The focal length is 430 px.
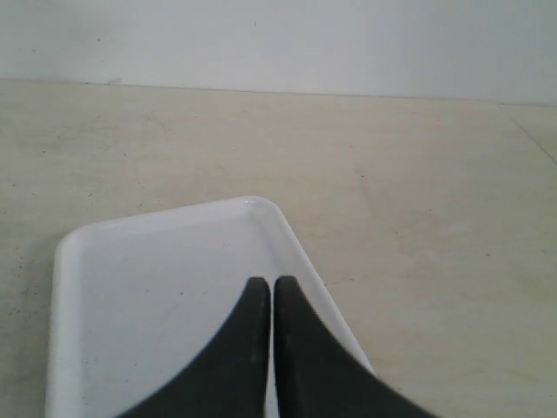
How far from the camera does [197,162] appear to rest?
504mm

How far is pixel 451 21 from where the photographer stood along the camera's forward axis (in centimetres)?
60.5

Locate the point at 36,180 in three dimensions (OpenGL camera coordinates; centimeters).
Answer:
(-25.5, 3.0, -45.6)

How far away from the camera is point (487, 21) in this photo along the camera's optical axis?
0.605 metres

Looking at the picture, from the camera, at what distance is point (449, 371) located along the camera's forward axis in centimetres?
30.4

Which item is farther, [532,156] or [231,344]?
[532,156]

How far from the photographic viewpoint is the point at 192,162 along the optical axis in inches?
19.81

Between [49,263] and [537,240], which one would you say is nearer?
[49,263]

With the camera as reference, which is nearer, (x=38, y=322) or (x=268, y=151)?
(x=38, y=322)

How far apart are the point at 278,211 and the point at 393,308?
137 mm

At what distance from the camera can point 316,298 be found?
335mm

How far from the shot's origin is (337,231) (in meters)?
0.416

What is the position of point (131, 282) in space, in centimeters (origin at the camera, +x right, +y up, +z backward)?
(-11.7, -5.8, -34.6)

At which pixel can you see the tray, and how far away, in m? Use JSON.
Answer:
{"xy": [147, 269], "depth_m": 0.357}

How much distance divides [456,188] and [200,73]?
40.6 cm

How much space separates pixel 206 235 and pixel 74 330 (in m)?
0.132

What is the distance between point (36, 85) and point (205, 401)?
72.5 centimetres

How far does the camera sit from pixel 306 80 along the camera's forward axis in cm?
66.4
